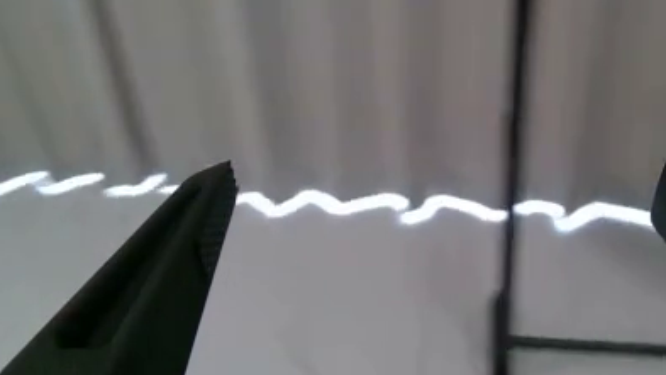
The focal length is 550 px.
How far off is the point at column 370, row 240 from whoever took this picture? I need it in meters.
About 1.30 meters
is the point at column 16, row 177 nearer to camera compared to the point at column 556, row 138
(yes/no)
No
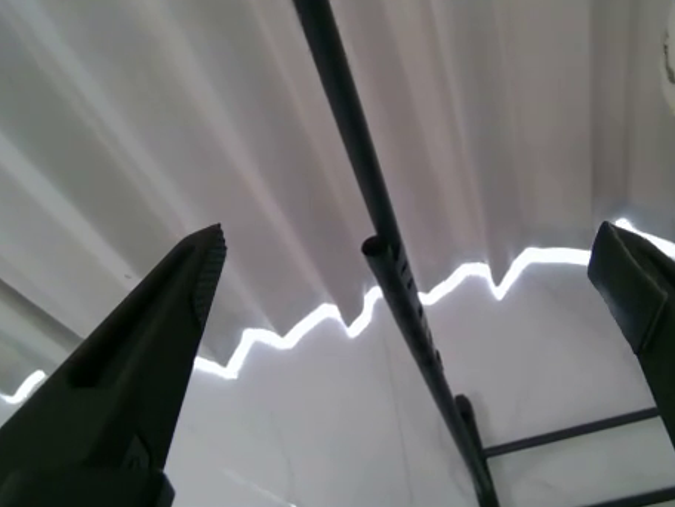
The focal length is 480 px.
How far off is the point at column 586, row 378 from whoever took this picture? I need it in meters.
About 0.98 meters
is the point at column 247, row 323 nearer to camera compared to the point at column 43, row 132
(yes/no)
No
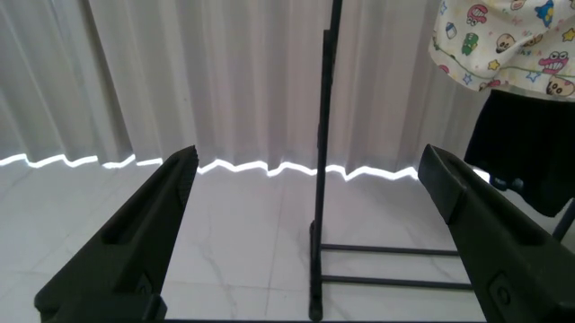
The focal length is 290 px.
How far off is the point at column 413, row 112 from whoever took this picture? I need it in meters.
About 1.30 meters
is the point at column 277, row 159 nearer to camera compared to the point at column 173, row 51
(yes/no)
No
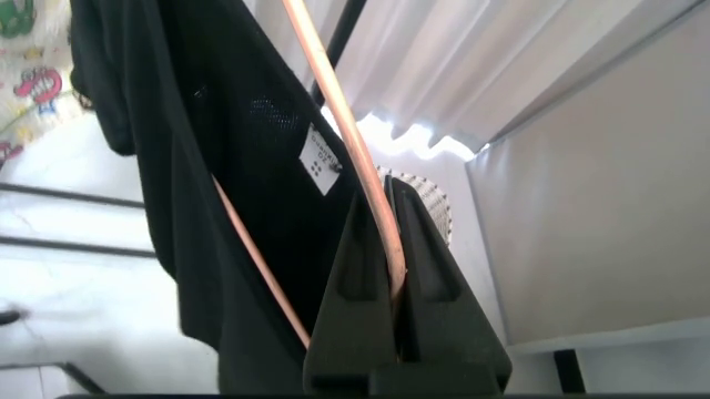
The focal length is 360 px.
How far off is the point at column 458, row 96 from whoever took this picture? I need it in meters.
About 1.29 meters
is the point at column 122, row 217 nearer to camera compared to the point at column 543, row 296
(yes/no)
Yes
